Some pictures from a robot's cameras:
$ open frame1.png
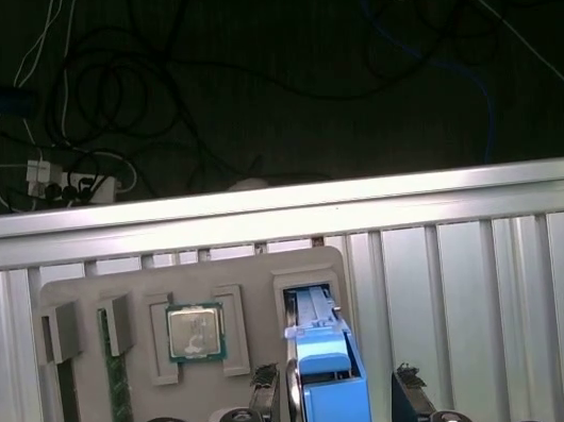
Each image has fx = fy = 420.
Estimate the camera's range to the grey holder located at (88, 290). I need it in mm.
Its depth is about 284 mm.
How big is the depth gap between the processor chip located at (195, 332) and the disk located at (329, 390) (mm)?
140 mm behind.
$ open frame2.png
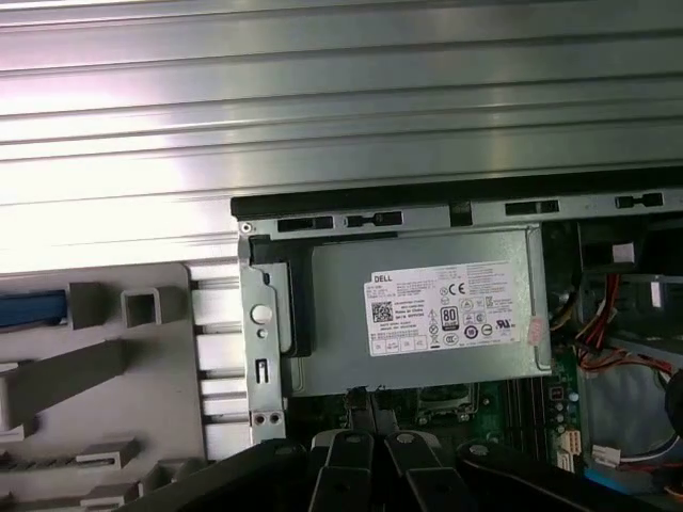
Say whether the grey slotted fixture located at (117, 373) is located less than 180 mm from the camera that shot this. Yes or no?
No.
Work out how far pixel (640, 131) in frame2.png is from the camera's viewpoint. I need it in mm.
It's about 378 mm away.
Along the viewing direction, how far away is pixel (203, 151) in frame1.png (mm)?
Maybe 1112 mm.
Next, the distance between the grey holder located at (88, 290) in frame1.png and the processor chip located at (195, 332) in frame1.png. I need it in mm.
About 78 mm, straight-line.
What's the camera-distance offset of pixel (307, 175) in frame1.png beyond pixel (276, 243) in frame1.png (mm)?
It's 813 mm deeper.
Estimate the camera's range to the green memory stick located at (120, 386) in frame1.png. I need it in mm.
I'd estimate 273 mm.
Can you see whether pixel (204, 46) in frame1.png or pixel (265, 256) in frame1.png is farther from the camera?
That's pixel (204, 46) in frame1.png.
